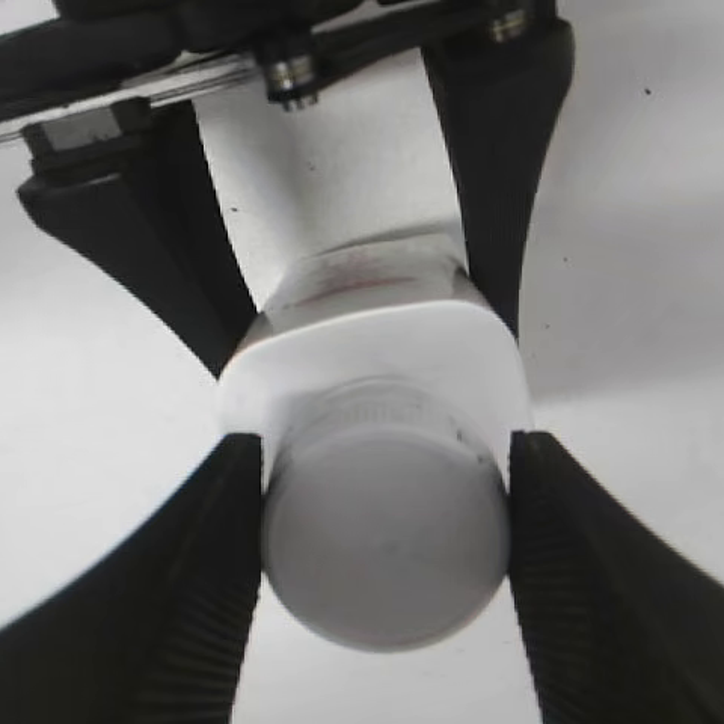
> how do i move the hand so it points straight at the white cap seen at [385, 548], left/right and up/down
left by 0.1 cm; down by 0.1 cm
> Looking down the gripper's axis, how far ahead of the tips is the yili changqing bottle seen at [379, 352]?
1.6 cm
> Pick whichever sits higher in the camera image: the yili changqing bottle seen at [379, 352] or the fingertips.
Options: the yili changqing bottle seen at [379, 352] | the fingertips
the yili changqing bottle seen at [379, 352]
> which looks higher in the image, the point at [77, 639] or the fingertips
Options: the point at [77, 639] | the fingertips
the fingertips
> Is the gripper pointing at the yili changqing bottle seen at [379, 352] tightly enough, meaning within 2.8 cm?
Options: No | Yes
Yes
